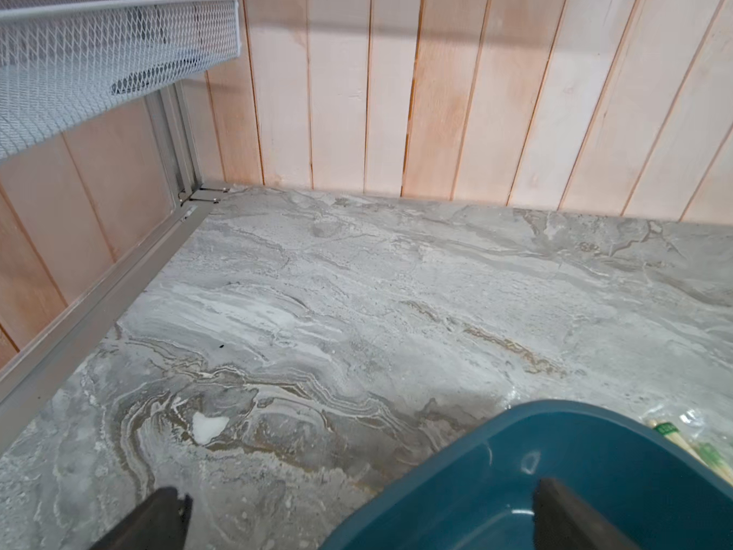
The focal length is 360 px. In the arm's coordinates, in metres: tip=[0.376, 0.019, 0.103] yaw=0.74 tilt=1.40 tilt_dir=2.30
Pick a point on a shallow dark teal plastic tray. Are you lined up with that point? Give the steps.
Shallow dark teal plastic tray: pixel (436, 545)
Where the gripper would land if lowered straight down: (355, 545)
Gap right in the picture ~ 0.037 m
Gap up in the picture ~ 0.019 m
Picture right, in the arm's axes = (cos(yaw), sin(yaw)) = (cos(0.74), sin(0.74)) = (0.738, 0.674)
Picture up, in the arm's axes = (-sin(yaw), cos(yaw)) = (-0.674, 0.738)
Move = gap right * picture right + gap up * picture up = 0.037 * (0.738, 0.674) + 0.019 * (-0.674, 0.738) = (0.014, 0.039) m
New position = tip + move = (0.376, 0.019) + (0.014, 0.039) = (0.390, 0.058) m
Distance to move = sqrt(0.014**2 + 0.039**2) = 0.041 m
Lined up (within 0.02 m)? 0.041 >= 0.02, so no
